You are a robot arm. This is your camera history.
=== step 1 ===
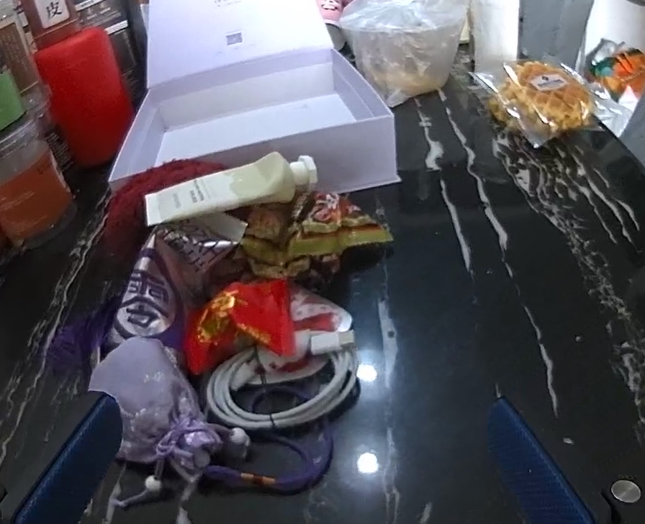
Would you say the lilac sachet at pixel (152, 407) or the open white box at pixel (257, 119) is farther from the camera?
The open white box.
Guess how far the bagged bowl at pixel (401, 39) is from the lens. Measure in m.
0.412 m.
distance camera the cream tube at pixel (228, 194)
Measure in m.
0.238 m.
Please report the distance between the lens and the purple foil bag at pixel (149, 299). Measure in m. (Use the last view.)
0.226 m.
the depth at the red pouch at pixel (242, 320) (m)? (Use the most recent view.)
0.209 m.
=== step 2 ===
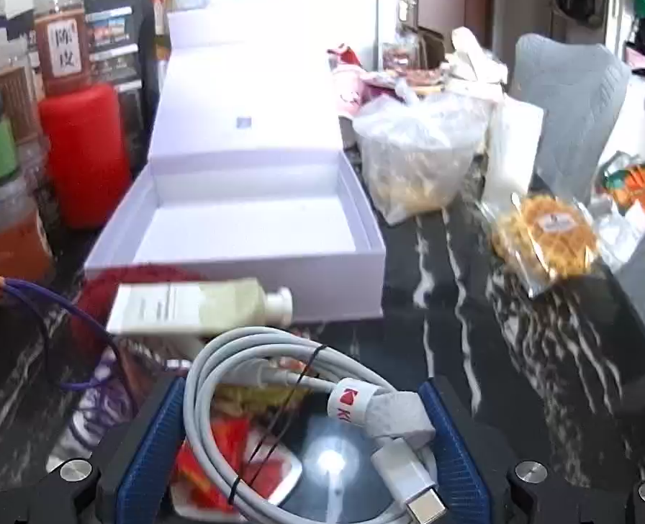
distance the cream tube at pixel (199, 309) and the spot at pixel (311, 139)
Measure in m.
0.305 m.
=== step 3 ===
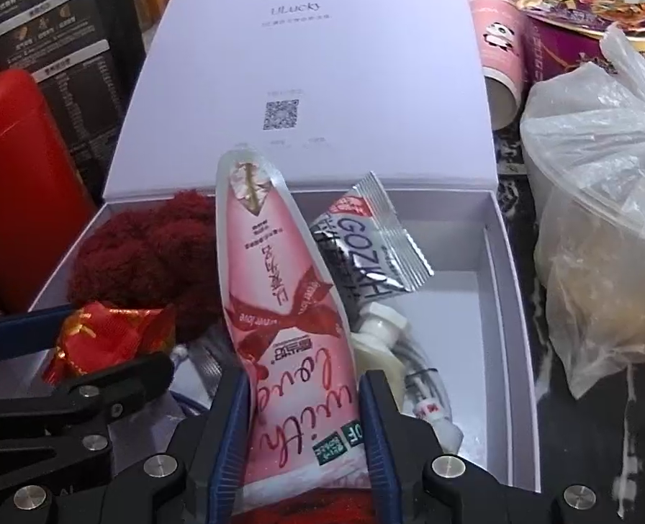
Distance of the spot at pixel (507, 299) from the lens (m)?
0.167 m.
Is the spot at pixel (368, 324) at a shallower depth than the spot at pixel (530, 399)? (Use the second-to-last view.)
No.
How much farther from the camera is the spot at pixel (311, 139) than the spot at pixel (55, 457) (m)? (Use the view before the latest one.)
0.278 m.
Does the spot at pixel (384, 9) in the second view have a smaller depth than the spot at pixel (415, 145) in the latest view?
No.
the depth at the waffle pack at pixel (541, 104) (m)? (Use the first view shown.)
0.340 m.
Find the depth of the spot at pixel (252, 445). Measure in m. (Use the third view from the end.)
0.200 m.
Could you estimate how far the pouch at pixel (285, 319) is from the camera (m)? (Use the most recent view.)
0.130 m.
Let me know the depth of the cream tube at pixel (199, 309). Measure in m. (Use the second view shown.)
0.235 m.
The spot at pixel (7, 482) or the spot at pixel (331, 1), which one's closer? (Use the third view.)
The spot at pixel (7, 482).
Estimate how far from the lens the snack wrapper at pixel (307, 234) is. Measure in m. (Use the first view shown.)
0.242 m.
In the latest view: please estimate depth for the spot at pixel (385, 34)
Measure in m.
0.234 m.
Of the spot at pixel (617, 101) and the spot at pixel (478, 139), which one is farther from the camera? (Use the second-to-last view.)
The spot at pixel (617, 101).
